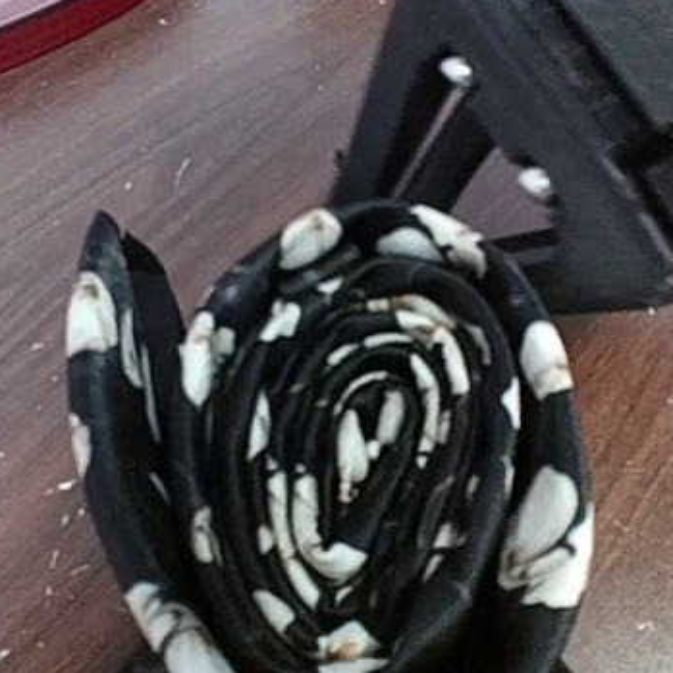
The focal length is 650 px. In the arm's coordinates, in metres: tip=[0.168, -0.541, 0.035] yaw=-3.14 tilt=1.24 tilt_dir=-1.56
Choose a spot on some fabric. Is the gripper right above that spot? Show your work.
Fabric: pixel (332, 471)
Spot straight below the gripper: (342, 608)
Error right in the image ≈ 0.000 m
Error up in the image ≈ 0.013 m
Image right, in the arm's axes = (cos(yaw), sin(yaw)) = (cos(-3.14), sin(-3.14)) = (-1.000, -0.002)
Image up, in the arm's axes = (-sin(yaw), cos(yaw)) = (0.002, -1.000)
Move = error right × image right + error up × image up = 0.000 × (-1.000, -0.002) + 0.013 × (0.002, -1.000) = (0.000, -0.013) m
New position = tip + move = (0.168, -0.541) + (0.000, -0.013) = (0.168, -0.554) m
Distance to move = √(0.000² + (-0.013)²) = 0.013 m
Lined up (within 0.02 m)? 0.013 < 0.02, so yes
